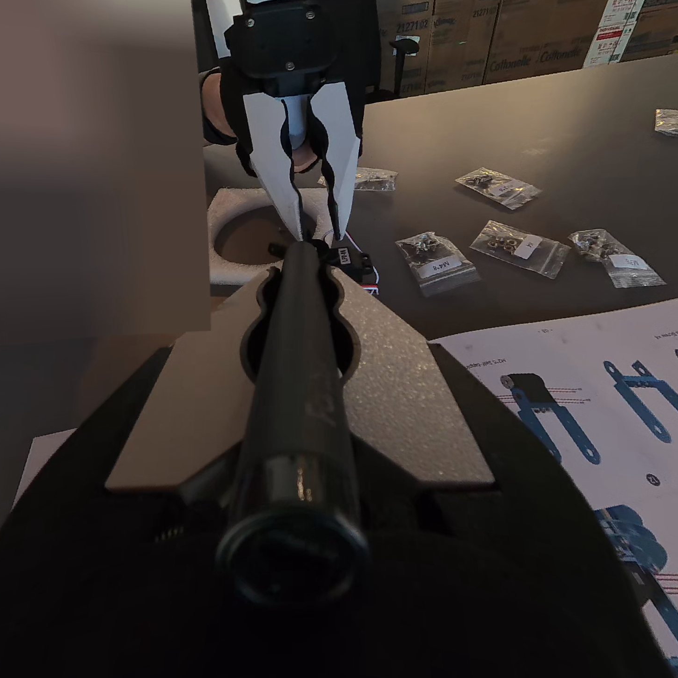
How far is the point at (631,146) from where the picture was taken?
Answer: 374 millimeters
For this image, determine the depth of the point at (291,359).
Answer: 72 millimeters
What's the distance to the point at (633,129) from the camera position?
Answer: 395 millimeters
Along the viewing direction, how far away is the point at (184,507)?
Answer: 63 millimeters
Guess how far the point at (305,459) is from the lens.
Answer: 52 millimeters
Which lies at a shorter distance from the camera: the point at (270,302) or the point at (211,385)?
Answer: the point at (211,385)
